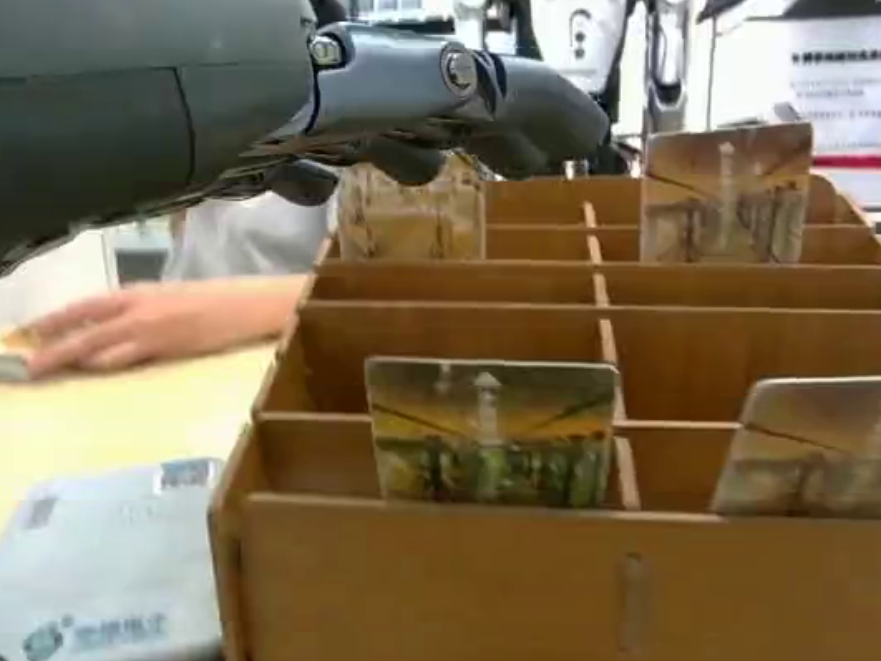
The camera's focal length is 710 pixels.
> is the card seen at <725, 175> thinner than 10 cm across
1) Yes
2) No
1
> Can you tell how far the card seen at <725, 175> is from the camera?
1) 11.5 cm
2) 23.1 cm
2
